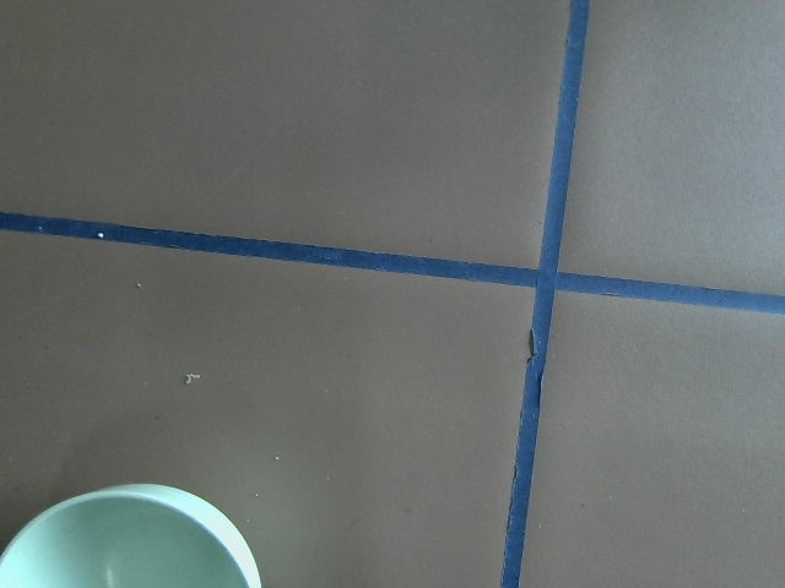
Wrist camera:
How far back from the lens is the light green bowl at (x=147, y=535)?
About 31.3cm
